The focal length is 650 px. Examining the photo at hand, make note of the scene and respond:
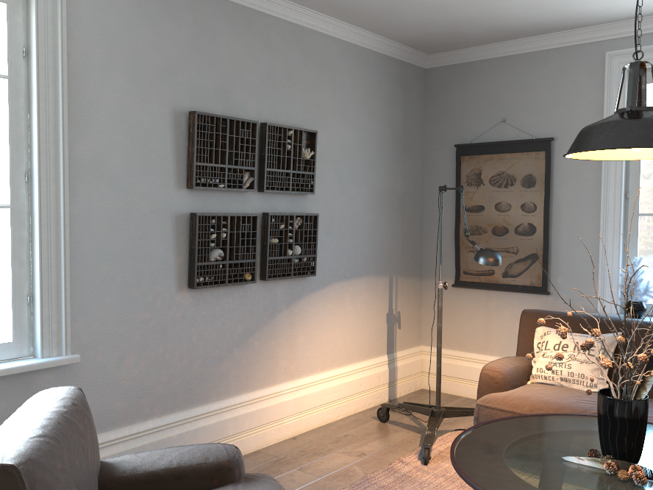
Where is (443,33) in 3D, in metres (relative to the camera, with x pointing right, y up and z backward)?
(0.84, 1.51, -4.67)

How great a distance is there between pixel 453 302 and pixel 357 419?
1305 millimetres

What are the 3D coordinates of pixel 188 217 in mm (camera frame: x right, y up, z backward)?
(-752, 150, -3559)

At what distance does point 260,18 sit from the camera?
3.93 m

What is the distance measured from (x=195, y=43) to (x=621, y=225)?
3.01 metres

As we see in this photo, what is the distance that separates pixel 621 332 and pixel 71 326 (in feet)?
10.1

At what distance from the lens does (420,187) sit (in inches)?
212

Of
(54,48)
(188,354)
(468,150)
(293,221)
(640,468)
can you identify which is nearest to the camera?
(640,468)

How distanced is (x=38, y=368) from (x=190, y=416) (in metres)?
0.97

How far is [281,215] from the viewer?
405cm

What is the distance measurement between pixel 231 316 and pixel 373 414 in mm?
1497

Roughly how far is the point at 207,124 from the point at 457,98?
95.5 inches

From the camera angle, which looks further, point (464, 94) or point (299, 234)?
point (464, 94)

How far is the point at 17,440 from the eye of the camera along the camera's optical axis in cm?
180

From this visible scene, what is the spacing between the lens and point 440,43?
4.95 m

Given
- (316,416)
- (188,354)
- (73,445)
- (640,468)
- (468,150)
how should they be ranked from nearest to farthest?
(73,445) → (640,468) → (188,354) → (316,416) → (468,150)

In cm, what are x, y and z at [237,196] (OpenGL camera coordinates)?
(-52, 29, -383)

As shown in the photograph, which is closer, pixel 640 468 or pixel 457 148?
pixel 640 468

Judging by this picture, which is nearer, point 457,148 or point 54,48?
point 54,48

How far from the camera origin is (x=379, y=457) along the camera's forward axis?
387 cm

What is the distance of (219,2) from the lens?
12.1ft

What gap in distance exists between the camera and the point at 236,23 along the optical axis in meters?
3.78

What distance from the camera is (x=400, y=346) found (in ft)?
17.2
